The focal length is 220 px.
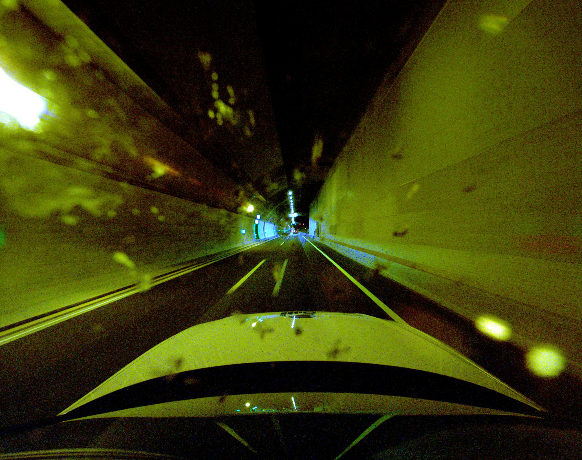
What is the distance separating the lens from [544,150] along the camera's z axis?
327 centimetres

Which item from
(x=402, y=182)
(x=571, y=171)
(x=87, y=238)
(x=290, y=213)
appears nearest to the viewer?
(x=571, y=171)

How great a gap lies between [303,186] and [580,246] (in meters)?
31.1

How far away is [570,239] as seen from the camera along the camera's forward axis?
2935 mm

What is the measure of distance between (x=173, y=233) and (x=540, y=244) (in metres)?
11.6

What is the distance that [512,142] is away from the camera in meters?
3.76

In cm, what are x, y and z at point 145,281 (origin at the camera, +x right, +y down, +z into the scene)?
(-457, 159, 664)

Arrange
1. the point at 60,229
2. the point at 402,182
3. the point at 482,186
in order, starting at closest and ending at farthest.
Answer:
1. the point at 482,186
2. the point at 60,229
3. the point at 402,182

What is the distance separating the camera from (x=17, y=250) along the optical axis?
4.40 meters

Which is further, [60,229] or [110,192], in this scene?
[110,192]

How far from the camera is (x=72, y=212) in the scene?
553 cm

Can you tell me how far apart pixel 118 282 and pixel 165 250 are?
10.1 feet

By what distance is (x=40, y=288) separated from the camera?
15.3ft

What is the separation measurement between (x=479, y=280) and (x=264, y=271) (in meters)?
6.07

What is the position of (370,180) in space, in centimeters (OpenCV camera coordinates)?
(380, -242, 1097)

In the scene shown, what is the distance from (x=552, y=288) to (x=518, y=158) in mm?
2087

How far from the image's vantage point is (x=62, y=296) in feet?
16.0

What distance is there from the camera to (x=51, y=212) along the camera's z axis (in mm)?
5055

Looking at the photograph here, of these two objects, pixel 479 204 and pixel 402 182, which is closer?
pixel 479 204

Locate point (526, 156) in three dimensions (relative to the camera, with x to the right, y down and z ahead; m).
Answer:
(3.74, -1.15, 3.51)

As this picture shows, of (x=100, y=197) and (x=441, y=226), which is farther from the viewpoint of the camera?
(x=100, y=197)

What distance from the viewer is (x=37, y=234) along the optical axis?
4.80 m

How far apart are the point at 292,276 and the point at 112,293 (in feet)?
15.9
